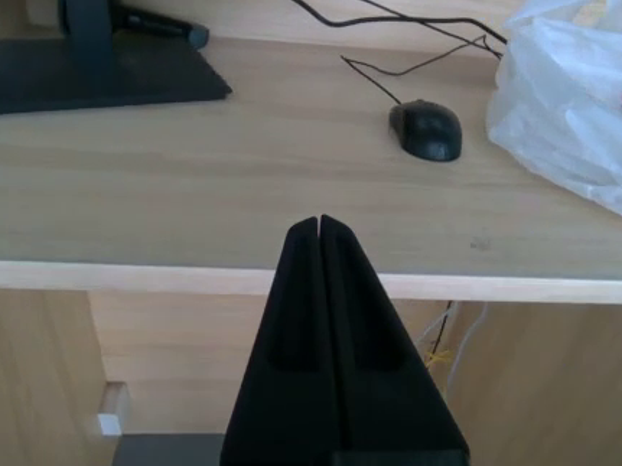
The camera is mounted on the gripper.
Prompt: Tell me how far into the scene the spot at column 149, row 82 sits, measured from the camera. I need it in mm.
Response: 462 mm

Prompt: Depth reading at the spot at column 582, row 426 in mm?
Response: 657 mm

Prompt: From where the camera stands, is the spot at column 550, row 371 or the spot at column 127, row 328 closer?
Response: the spot at column 550, row 371

